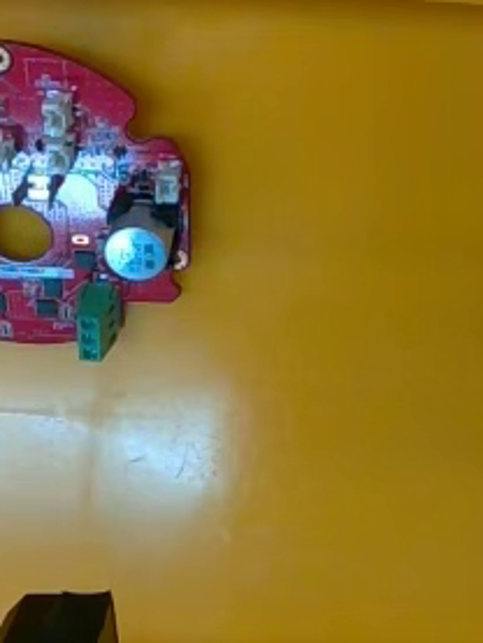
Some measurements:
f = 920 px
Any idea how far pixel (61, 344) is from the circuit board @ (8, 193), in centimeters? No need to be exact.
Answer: It comes to 5 centimeters.
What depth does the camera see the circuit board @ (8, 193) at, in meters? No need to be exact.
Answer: Close to 0.24 meters.
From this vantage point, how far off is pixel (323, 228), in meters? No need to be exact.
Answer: That's 0.25 meters.
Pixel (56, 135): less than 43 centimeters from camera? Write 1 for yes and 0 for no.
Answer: 1
